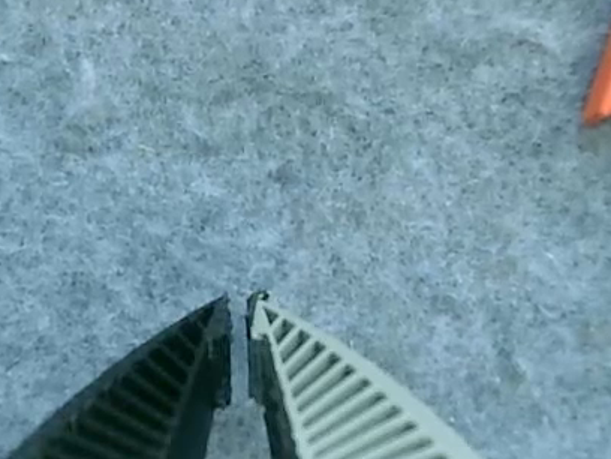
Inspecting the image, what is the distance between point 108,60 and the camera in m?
0.136

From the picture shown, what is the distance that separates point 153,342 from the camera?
11.2cm

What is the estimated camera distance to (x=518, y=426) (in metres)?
0.134

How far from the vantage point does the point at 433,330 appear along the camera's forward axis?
0.135 m

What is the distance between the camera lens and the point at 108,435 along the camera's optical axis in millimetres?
92

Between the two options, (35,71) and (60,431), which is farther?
(35,71)

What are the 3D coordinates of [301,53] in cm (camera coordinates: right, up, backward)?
(-0.1, 3.6, -13.7)

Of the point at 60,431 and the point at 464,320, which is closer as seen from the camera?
the point at 60,431

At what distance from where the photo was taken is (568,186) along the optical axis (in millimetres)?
137

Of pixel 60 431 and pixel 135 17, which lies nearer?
pixel 60 431

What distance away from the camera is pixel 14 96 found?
13.6cm

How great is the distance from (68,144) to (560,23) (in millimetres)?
102

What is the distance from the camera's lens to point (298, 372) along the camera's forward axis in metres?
0.105

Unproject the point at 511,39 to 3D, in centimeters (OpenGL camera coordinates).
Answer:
(4.1, 3.8, -13.8)

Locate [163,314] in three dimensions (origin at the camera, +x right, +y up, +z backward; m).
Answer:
(-0.028, -0.017, -0.134)

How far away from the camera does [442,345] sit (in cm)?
13.4

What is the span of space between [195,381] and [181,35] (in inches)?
2.81

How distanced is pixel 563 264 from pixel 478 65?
4.3 cm

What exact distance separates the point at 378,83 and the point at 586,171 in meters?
0.044

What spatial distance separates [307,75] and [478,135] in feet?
0.119
